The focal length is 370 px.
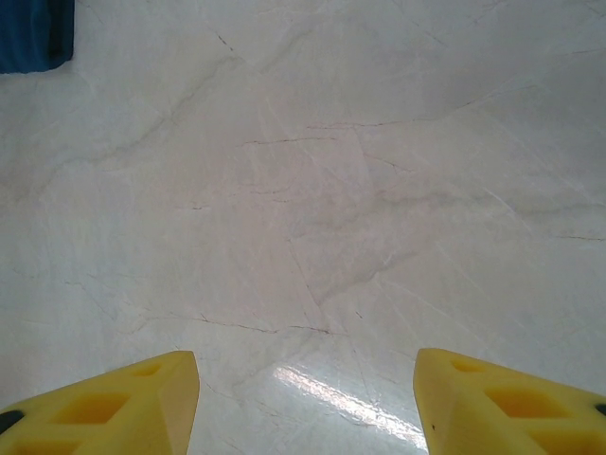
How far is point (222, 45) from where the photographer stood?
0.249 m

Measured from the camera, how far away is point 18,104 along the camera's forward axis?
1.321 ft

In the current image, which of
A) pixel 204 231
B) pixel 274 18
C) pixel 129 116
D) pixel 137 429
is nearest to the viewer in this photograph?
pixel 137 429

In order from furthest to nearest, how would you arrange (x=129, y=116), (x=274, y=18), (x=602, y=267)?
(x=129, y=116)
(x=274, y=18)
(x=602, y=267)

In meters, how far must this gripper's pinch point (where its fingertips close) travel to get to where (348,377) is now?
0.126

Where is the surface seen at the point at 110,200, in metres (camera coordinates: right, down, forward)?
(-0.162, -0.024, 0.319)

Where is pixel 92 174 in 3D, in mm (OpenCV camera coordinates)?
(-186, -49, 333)

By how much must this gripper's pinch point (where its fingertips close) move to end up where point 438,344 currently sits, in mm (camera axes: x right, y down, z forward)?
(67, 22, 88)

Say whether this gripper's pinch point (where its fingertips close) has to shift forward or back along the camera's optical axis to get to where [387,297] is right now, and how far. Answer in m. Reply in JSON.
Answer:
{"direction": "forward", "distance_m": 0.101}

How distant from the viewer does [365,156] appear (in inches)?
7.83

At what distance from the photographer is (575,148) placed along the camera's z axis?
151 mm

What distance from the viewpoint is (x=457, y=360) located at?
0.081 m

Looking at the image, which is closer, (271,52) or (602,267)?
(602,267)

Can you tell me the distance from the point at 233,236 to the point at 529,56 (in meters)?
0.186

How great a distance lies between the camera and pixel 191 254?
0.269 metres

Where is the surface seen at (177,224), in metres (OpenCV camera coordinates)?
(-0.090, -0.003, 0.276)

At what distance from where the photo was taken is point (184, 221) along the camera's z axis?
0.893ft

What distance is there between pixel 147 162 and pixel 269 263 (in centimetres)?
13.9

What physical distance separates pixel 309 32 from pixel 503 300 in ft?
0.577

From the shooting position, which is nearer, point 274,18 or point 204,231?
point 274,18

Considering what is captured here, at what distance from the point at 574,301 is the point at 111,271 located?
1.067ft

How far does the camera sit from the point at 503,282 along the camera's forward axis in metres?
0.166

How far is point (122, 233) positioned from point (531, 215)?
0.957 feet

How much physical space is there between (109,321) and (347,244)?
24.0 cm

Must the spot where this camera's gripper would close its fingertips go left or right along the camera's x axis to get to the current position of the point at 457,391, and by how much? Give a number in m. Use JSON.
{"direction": "right", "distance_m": 0.028}

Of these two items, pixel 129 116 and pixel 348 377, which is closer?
pixel 348 377

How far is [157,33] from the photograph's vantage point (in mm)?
282
